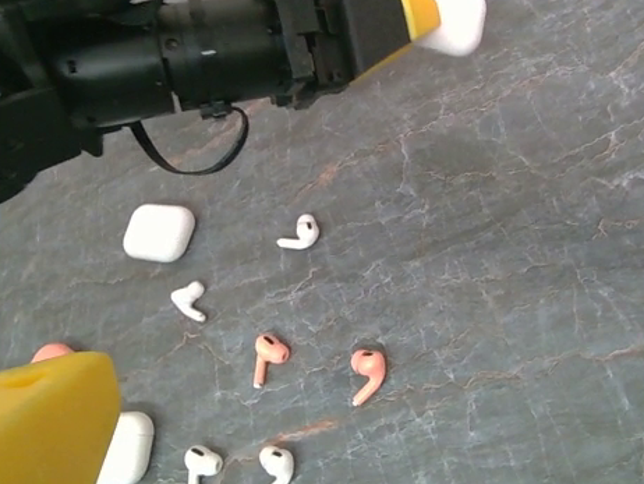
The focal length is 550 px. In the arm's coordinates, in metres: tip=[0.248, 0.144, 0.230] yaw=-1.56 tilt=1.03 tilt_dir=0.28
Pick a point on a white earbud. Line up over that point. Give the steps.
White earbud: at (276, 459)
Going straight down, the gripper lands at: (569, 444)
Gap right in the image ≈ -0.161 m
Gap up in the image ≈ -0.004 m
Image right, in the arm's axes = (cos(yaw), sin(yaw)) = (cos(-1.56), sin(-1.56)) = (0.011, -1.000)
Image up, in the arm's axes = (-sin(yaw), cos(yaw)) = (1.000, 0.011)
Move = gap right * image right + gap up * image up = -0.161 * (0.011, -1.000) + (-0.004) * (1.000, 0.011) = (-0.006, 0.161) m
New position = tip + move = (0.248, 0.144) + (-0.006, 0.161) = (0.242, 0.305) m
Distance to move = sqrt((-0.006)^2 + 0.161^2) = 0.161 m
Lined up already (within 0.02 m)? 0.161 >= 0.02, so no
